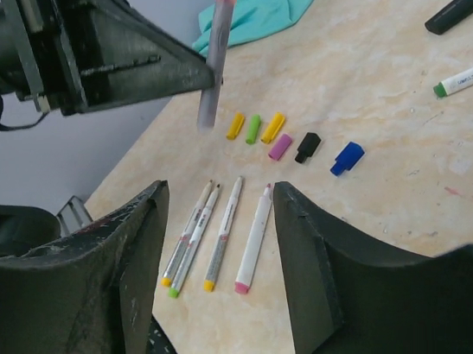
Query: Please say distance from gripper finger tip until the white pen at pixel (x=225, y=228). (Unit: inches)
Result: Approximately 8.1 in
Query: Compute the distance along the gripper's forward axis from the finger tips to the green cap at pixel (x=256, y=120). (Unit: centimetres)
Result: Approximately 22.6 cm
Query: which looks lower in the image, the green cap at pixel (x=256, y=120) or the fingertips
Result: The fingertips
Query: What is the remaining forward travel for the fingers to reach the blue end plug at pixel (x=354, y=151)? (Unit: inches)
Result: Approximately 4.4 in
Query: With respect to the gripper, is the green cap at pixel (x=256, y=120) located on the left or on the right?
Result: Right
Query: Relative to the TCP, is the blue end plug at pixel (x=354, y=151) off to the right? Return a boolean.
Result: True
